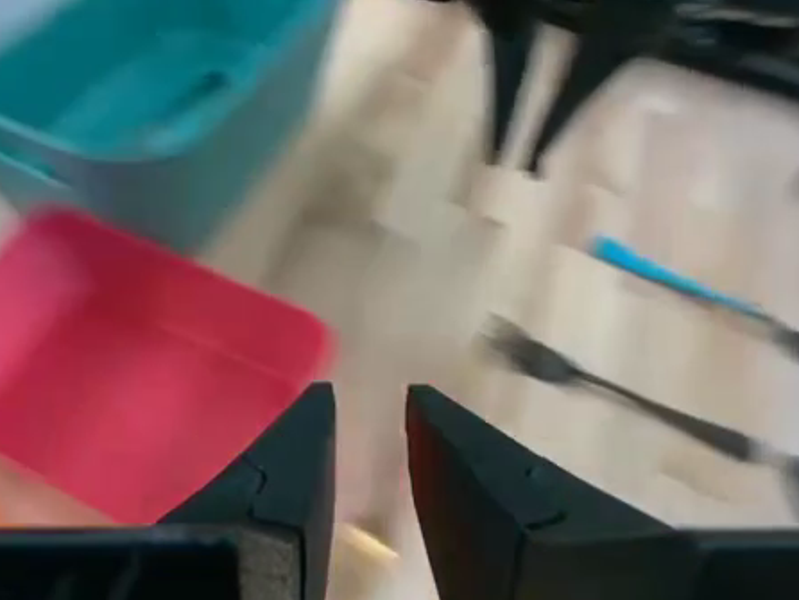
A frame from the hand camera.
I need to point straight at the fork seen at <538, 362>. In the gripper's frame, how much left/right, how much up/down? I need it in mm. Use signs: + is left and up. -127, -102
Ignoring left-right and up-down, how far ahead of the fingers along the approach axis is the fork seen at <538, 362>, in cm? 23.4
